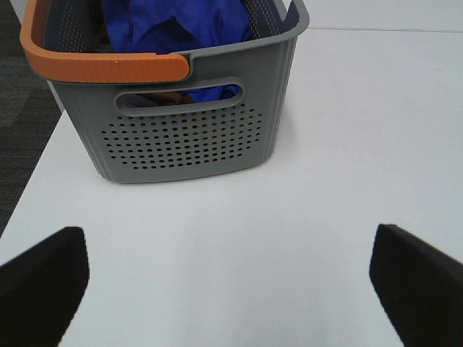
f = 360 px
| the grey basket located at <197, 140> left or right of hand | Left. |
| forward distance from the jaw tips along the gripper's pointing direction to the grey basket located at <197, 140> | 26.8 cm. |
